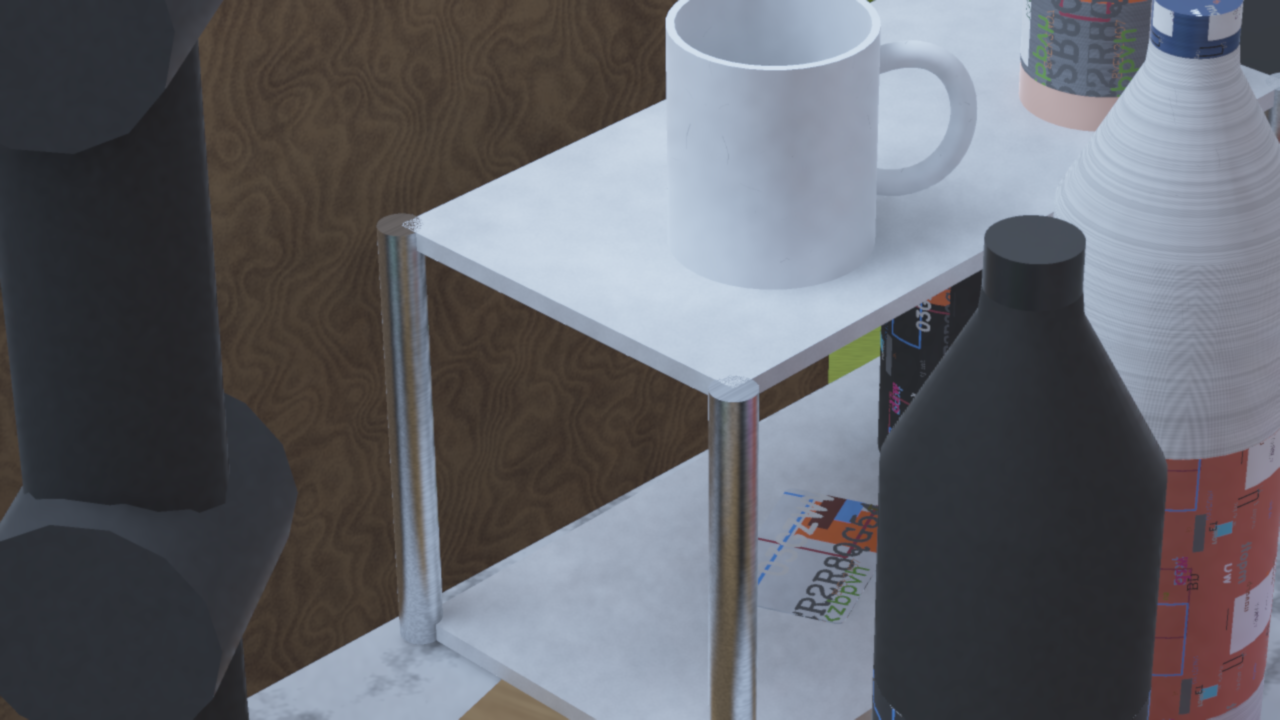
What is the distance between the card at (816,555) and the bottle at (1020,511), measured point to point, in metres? roughly 0.40 m
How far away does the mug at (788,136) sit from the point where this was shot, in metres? roughly 1.22 m
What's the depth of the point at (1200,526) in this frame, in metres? roughly 1.23 m
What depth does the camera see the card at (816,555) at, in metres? roughly 1.42 m
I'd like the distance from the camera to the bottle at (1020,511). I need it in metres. roughly 1.03 m
